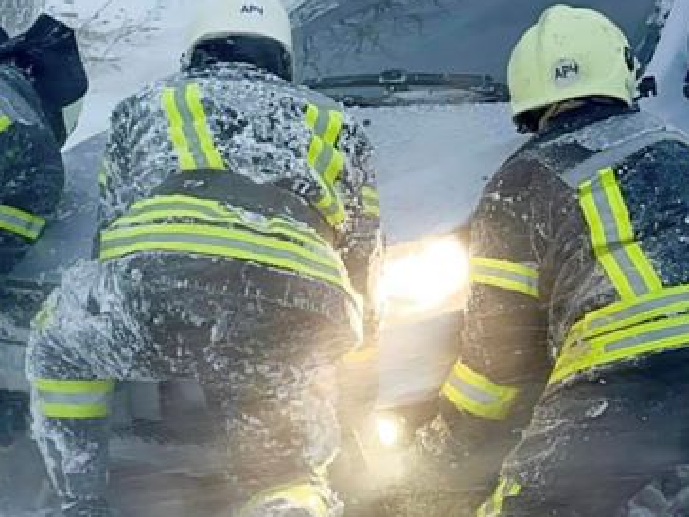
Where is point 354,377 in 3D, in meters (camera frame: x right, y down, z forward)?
(0.03, 0.30, 3.56)

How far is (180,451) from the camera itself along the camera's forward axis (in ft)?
12.1

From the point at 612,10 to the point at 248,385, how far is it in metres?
1.84

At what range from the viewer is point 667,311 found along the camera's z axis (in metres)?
3.26

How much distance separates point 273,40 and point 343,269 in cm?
64

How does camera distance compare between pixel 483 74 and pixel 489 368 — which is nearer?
pixel 489 368

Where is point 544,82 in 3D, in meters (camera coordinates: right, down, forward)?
(0.50, -0.44, 3.59)

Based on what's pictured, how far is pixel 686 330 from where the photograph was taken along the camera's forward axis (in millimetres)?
3241

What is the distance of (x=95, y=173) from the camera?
14.5 ft

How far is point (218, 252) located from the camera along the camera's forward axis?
10.5 feet

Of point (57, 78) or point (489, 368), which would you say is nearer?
point (489, 368)

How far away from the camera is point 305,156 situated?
3.36 m

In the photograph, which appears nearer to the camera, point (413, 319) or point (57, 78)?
point (413, 319)

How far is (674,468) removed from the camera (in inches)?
133

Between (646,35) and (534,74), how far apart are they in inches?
31.9

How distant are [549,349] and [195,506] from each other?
1.06 m

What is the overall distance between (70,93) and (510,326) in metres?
1.65

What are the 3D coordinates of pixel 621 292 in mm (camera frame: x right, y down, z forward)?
(640, 79, 3311)

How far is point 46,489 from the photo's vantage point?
418 centimetres

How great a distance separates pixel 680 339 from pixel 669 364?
2.5 inches

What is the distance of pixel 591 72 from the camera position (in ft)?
11.7
